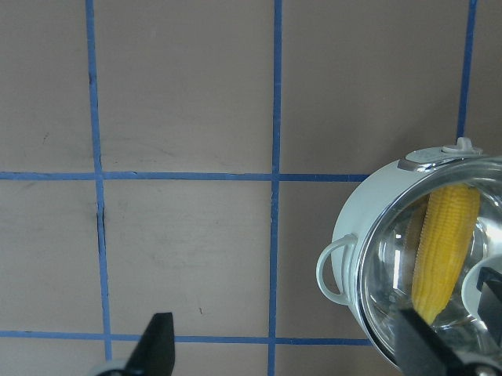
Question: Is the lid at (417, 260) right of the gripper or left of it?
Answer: right

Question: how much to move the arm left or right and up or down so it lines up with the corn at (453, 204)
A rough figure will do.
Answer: 21 cm to the right and 2 cm up

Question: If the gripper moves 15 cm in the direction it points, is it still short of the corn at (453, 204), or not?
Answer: yep

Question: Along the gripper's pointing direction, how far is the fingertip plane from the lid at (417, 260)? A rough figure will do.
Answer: 27 cm

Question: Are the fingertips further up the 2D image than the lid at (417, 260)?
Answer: nope

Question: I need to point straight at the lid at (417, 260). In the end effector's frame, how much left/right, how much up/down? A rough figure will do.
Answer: 18 cm to the right and 6 cm down

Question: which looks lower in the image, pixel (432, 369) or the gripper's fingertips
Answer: pixel (432, 369)

